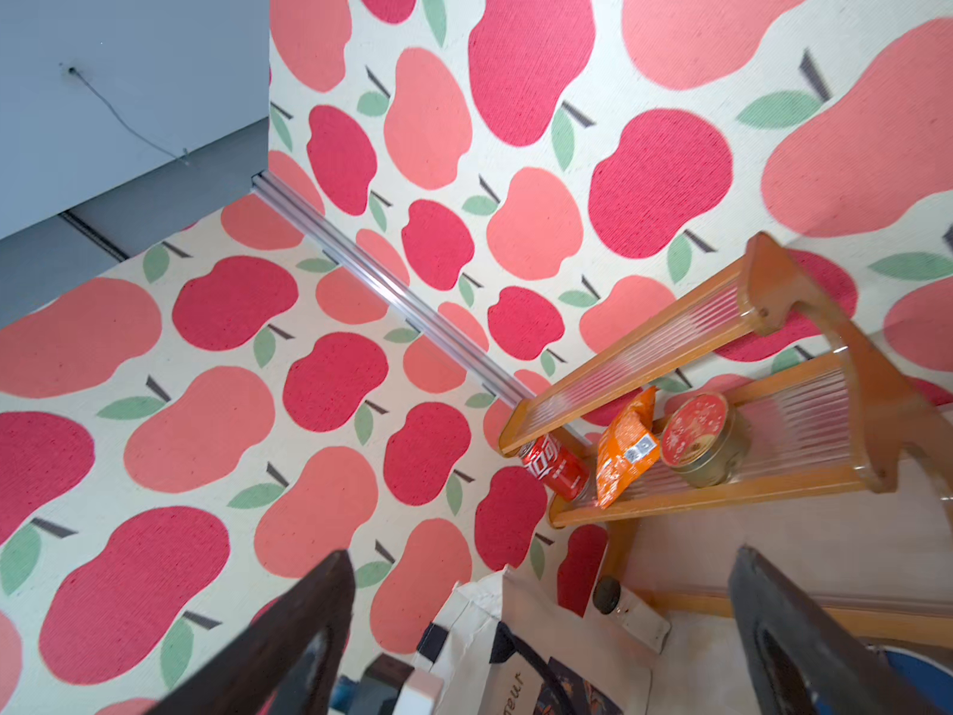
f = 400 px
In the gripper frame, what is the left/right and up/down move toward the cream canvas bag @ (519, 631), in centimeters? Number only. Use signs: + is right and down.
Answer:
(-2.3, 39.2)
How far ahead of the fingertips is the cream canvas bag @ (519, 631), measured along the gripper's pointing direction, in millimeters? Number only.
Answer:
213
